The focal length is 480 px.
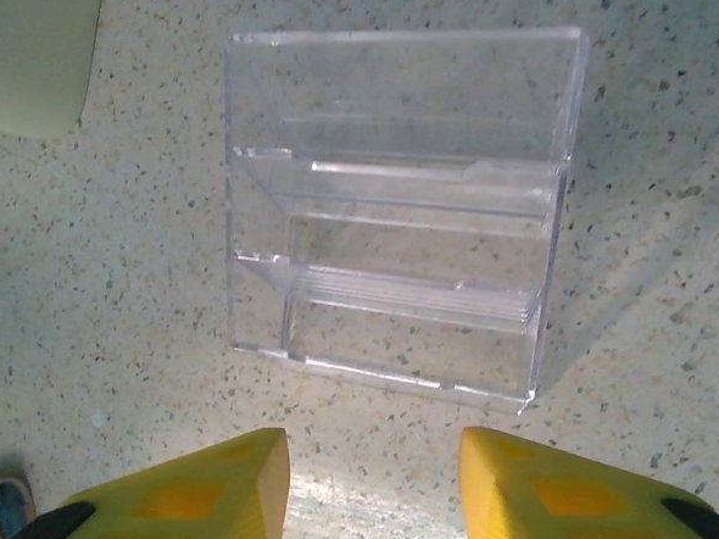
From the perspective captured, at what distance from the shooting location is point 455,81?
0.612 ft

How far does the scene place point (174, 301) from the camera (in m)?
0.23

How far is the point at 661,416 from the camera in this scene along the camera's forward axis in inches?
6.59

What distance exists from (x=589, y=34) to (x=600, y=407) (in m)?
0.14

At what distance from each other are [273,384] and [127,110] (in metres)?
0.15

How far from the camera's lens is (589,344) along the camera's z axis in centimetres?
17.4

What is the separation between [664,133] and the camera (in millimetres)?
165

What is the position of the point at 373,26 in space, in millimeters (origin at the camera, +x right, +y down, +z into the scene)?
(6, -100, 196)

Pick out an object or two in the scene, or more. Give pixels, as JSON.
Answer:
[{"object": "clear tray", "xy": [395, 209]}]

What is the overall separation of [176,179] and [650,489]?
21.9 centimetres

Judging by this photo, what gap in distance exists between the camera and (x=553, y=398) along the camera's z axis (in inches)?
7.02

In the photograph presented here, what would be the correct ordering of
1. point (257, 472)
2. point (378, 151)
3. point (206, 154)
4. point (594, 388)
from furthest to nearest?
1. point (206, 154)
2. point (378, 151)
3. point (594, 388)
4. point (257, 472)

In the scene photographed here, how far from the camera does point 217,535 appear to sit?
0.185 feet

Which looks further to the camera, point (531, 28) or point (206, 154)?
point (206, 154)

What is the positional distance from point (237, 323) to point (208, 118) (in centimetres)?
9.5

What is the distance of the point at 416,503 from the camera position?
195 mm

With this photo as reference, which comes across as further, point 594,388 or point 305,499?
point 305,499

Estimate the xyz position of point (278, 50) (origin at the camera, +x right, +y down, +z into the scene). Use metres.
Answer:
(-0.036, -0.096, 0.210)
